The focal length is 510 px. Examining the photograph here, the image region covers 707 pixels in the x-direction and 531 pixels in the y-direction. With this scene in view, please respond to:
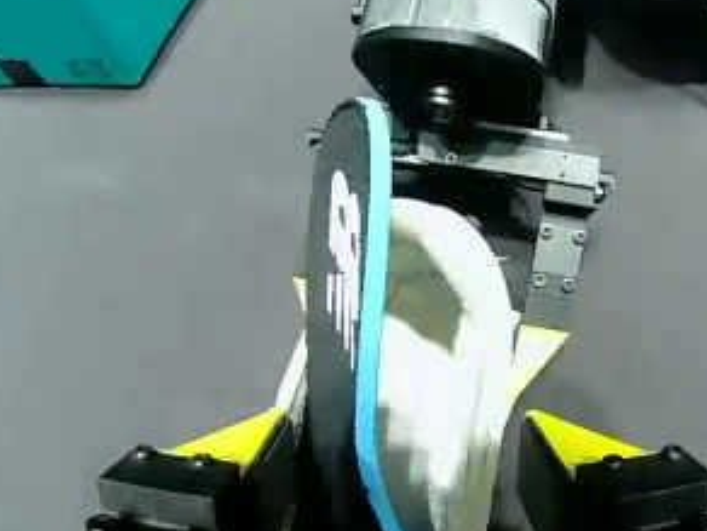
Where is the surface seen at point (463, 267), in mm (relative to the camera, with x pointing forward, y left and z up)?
(151, -33, -1)

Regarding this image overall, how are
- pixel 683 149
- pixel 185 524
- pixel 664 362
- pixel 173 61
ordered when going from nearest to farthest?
pixel 185 524 < pixel 664 362 < pixel 683 149 < pixel 173 61

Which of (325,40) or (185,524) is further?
(325,40)

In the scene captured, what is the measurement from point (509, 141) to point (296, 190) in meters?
0.15

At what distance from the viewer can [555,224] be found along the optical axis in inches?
7.75

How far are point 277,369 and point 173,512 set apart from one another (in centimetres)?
18.8

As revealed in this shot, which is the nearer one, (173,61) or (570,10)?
(570,10)

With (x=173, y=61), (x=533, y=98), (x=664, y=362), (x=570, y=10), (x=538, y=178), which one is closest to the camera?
(x=533, y=98)

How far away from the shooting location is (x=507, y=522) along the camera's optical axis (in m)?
0.22

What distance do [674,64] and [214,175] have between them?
1.043ft

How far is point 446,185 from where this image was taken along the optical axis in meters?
0.23

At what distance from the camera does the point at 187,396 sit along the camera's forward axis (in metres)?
0.27

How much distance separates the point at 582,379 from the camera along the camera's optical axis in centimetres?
23.2

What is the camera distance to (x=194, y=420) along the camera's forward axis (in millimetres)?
268

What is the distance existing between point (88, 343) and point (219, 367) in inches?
3.96

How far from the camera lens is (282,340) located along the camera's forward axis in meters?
0.27

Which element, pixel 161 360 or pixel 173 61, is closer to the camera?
pixel 161 360

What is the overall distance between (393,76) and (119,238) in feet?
0.78

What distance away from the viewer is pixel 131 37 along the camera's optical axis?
0.34 m

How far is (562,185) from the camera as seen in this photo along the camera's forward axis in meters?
0.19

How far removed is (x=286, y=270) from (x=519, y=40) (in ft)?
0.61

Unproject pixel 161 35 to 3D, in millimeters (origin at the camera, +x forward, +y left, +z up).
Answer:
(366, 162, 181)

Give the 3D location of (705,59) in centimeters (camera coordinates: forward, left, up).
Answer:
(27.4, -24.2, 14.3)
